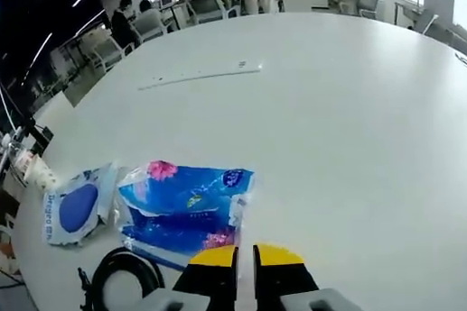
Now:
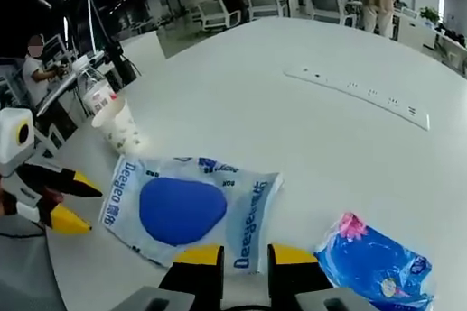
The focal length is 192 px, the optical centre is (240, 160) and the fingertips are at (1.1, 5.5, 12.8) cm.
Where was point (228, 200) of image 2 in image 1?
[98, 187]
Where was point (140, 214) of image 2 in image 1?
[61, 223]
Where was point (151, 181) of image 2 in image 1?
[63, 200]
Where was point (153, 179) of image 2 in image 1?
[64, 198]
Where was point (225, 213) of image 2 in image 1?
[97, 195]
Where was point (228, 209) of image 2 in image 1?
[99, 192]
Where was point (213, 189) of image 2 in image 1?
[90, 186]
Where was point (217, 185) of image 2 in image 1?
[91, 182]
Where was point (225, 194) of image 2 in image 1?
[95, 185]
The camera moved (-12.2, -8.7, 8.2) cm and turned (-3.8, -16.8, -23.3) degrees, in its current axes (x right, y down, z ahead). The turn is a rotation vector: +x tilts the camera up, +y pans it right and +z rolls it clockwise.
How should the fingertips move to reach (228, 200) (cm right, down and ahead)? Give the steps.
Match in image 1: (98, 187)
Lens distortion: too large to triangulate
Estimated depth ≈ 18.7 cm
Right of the camera = (x − centre x) × depth ÷ focal length = (228 − 240) × 18.7 ÷ 192 = -1.2 cm
Down from the camera = (y − centre y) × depth ÷ focal length = (200 − 160) × 18.7 ÷ 192 = 3.9 cm
Offset = (right, down, depth) − fingertips = (-1.2, 3.9, 18.7) − (1.1, 5.5, 12.8) = (-2.3, -1.6, 5.9) cm
Is that point where the fingertips would close? no
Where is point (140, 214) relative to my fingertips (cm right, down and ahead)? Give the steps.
Match in image 1: (61, 223)
Lens distortion: too large to triangulate
Estimated depth ≈ 19.2 cm
Right of the camera ≈ -11.5 cm
Down from the camera ≈ 6.3 cm
Offset = (right, down, depth) − fingertips = (-11.5, 6.3, 19.2) − (1.1, 5.5, 12.8) = (-12.6, 0.8, 6.4) cm
Is that point where the fingertips would close? no
